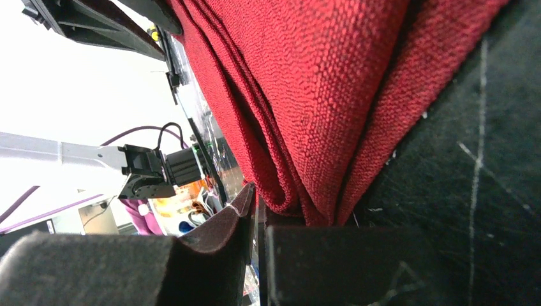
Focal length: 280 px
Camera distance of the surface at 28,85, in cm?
67.1 cm
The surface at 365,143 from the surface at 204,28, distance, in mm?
110 mm
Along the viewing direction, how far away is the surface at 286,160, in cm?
9.2 cm
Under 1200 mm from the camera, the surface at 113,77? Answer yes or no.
yes
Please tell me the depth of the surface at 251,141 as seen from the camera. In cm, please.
11.2 cm
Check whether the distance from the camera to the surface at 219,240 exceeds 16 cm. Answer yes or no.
no
